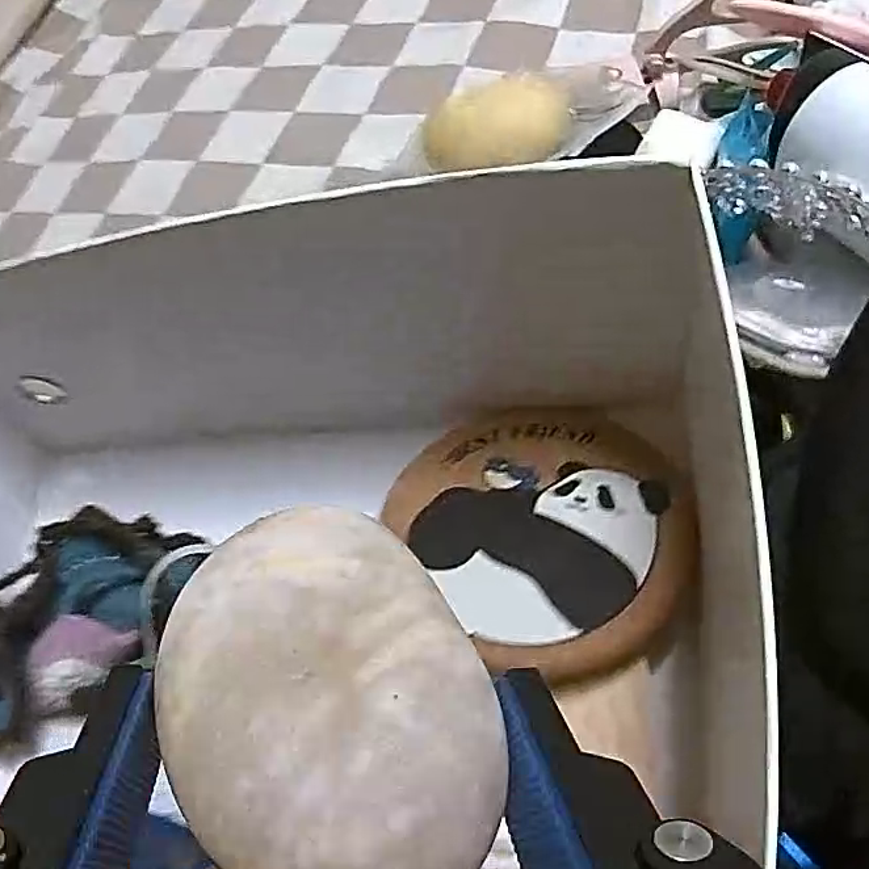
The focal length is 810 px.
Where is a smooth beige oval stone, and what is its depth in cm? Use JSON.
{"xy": [330, 717], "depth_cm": 9.9}
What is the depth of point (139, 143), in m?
0.416
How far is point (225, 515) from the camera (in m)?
0.295
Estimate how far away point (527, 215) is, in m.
0.181
